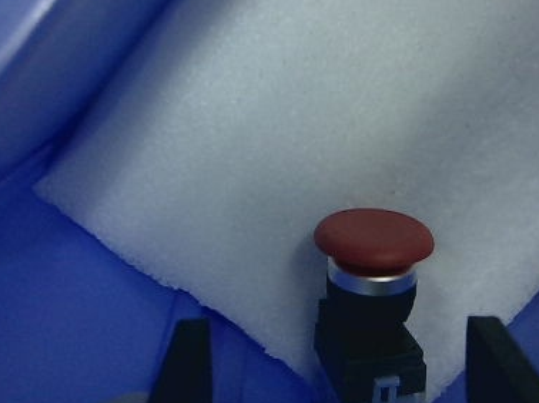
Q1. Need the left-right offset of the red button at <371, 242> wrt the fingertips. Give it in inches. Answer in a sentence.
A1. With respect to the gripper tips, the lateral displacement of the red button at <371, 242> is 0.6 inches to the right.

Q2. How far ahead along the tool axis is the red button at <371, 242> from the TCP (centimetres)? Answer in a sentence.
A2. In the pointing direction, the distance still to close between the jaws and the red button at <371, 242> is 5.0 centimetres.

